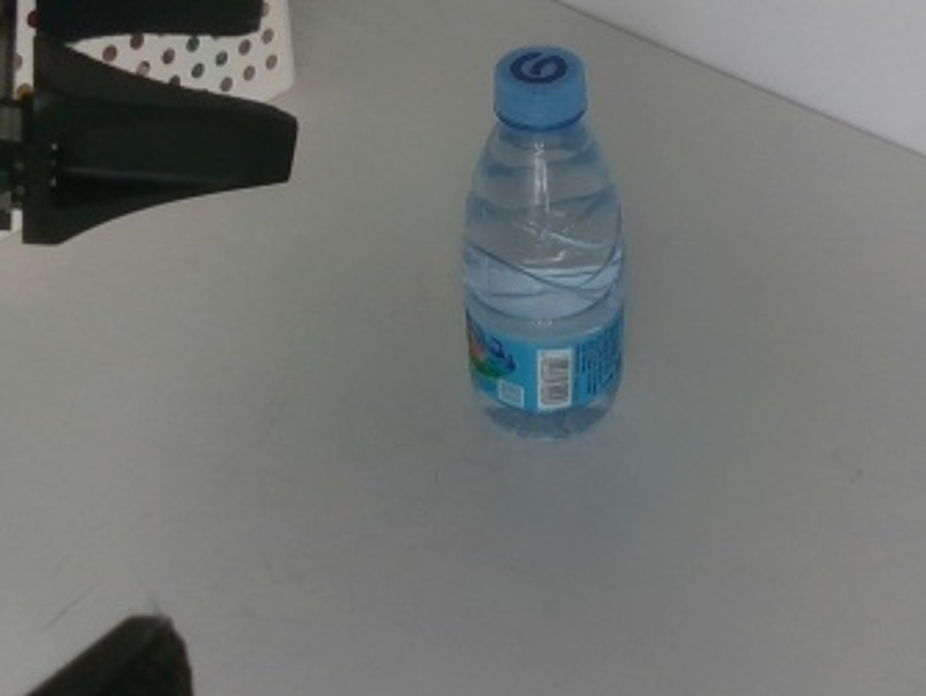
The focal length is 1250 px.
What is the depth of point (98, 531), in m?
0.50
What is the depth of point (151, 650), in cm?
10.5
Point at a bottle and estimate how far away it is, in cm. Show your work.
Location: (544, 253)
Edge pixels: (467, 242), (622, 242)
Size in pixels = 622 - 467 = 155 px
Physical size ≈ 5.7 cm
Distance = focal length · physical size / size in pixels = 1250 · 5.7 / 155 = 46.0 cm
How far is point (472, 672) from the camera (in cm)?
45.5
